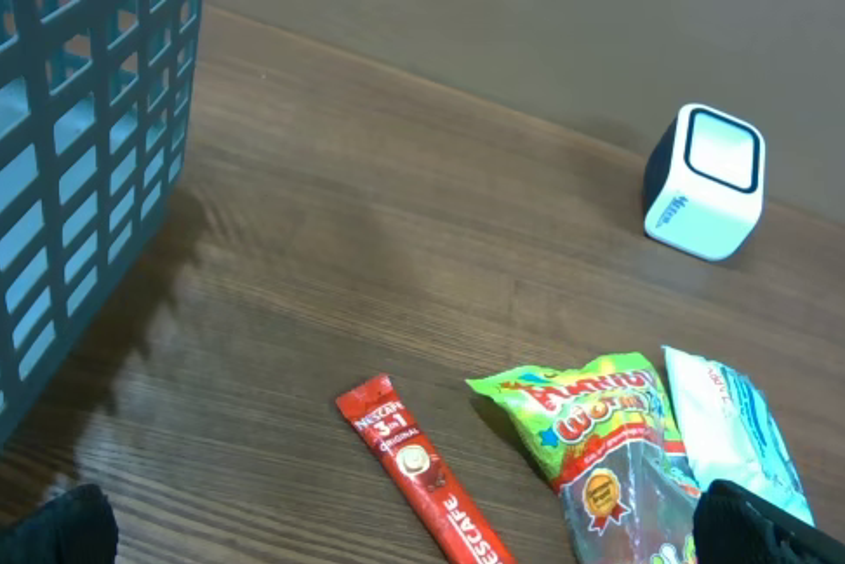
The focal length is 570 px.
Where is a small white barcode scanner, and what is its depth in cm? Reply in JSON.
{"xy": [706, 166], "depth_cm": 49.6}
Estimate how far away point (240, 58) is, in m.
0.540
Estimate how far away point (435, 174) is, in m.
0.497
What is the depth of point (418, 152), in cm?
51.3
